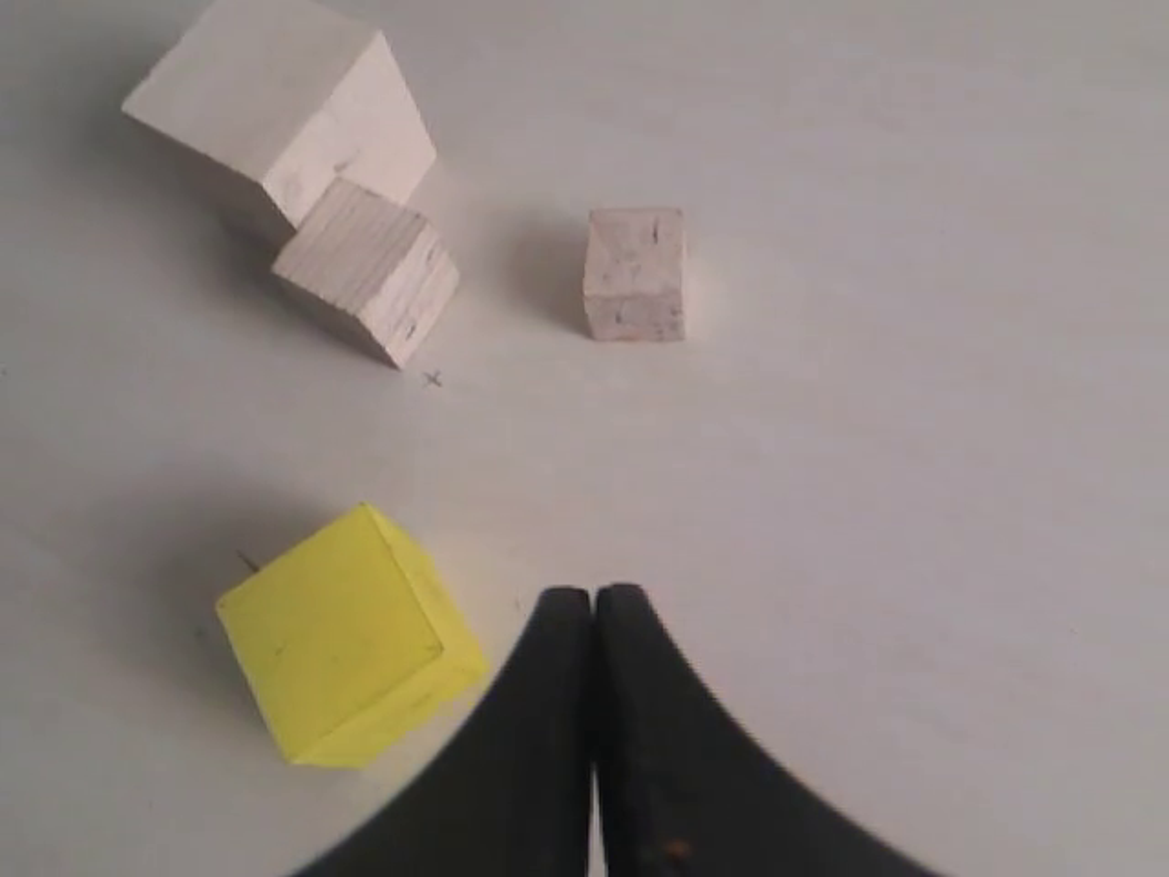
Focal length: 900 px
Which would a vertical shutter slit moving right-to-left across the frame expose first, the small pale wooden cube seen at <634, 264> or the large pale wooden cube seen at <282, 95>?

the small pale wooden cube

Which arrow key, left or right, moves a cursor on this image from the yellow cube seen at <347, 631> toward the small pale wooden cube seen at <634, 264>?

right

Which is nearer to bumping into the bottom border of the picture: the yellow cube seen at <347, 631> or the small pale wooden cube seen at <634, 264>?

the yellow cube

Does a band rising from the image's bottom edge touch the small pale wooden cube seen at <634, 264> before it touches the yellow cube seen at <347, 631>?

no

